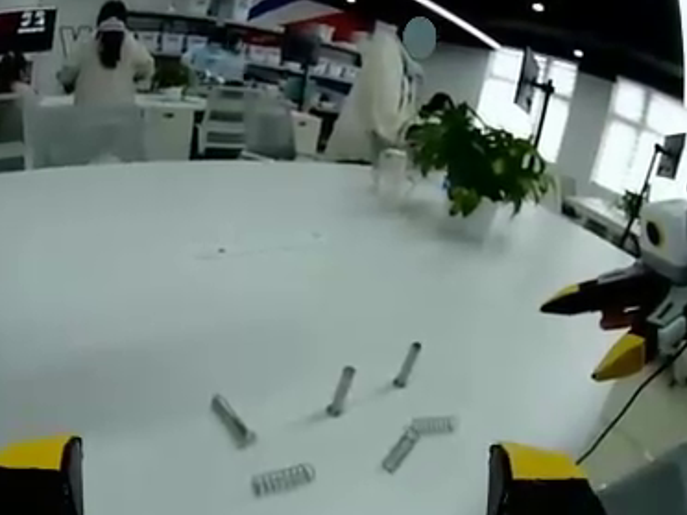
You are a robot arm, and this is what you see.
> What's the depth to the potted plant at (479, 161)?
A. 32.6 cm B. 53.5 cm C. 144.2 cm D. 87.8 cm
D
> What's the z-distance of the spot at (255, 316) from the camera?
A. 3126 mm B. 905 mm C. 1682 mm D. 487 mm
D
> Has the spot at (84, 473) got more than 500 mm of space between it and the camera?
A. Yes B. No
B
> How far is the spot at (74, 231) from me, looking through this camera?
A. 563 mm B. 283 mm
A
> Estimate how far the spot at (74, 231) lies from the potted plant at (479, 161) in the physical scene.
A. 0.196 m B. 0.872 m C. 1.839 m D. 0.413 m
B
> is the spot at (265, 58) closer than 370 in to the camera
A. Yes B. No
A
